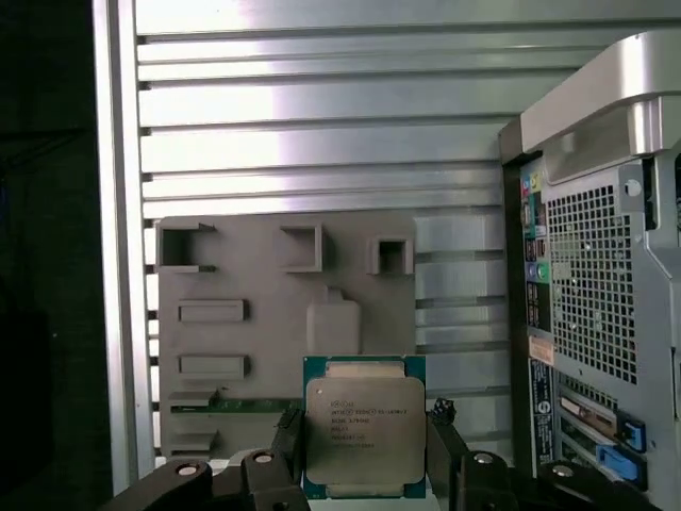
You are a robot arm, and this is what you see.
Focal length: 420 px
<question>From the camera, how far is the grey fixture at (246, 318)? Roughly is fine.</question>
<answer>36 cm.</answer>
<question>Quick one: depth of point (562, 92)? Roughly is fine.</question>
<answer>25 cm.</answer>
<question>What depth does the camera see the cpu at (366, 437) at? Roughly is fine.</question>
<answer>15 cm.</answer>
